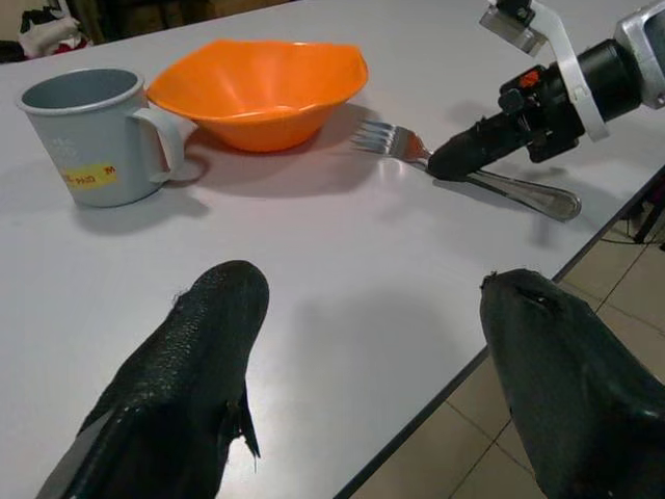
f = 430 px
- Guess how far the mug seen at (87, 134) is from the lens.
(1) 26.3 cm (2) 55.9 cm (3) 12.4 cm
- (1) 26.3 cm
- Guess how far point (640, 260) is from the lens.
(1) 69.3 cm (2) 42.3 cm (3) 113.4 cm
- (3) 113.4 cm
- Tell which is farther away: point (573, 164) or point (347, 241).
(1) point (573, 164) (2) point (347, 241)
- (1) point (573, 164)
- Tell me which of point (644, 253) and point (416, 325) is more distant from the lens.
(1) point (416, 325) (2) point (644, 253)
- (2) point (644, 253)
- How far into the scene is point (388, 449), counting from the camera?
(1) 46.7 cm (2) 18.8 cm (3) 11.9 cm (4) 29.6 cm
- (2) 18.8 cm
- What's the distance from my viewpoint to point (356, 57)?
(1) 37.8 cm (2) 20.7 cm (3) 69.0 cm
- (1) 37.8 cm
